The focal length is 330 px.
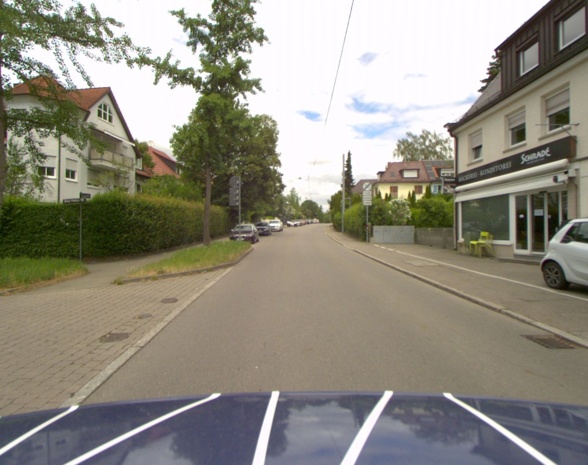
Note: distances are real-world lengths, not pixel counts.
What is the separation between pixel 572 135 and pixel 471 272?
5.05m

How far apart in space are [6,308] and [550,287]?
11.4 meters

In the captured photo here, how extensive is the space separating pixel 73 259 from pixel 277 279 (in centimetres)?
872

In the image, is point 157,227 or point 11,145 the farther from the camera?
point 11,145

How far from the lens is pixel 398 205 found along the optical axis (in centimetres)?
2512

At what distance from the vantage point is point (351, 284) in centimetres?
946

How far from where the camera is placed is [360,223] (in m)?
24.7

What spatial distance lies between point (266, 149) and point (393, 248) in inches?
647

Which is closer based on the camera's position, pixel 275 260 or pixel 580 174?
pixel 580 174

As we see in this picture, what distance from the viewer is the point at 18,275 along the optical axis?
8083 millimetres

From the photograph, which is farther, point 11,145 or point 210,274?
point 11,145

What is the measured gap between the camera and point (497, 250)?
13954 millimetres

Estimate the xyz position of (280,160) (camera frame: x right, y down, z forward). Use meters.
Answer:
(-1.50, -7.41, 34.22)

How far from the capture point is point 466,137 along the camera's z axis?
1668 centimetres

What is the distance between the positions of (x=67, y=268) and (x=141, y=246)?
4476mm

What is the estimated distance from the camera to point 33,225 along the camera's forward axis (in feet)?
40.8

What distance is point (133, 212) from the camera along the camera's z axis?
1365 cm

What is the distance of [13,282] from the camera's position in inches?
301

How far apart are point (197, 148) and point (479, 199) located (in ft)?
40.3

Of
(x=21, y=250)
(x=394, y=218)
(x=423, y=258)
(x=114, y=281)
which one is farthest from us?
(x=394, y=218)

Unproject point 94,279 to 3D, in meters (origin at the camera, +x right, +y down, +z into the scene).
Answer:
(-6.02, 1.41, 9.77)

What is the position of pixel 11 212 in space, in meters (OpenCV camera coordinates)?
(-11.01, -0.76, 12.38)

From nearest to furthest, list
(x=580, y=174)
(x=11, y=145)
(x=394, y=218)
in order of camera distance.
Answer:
(x=580, y=174) < (x=11, y=145) < (x=394, y=218)
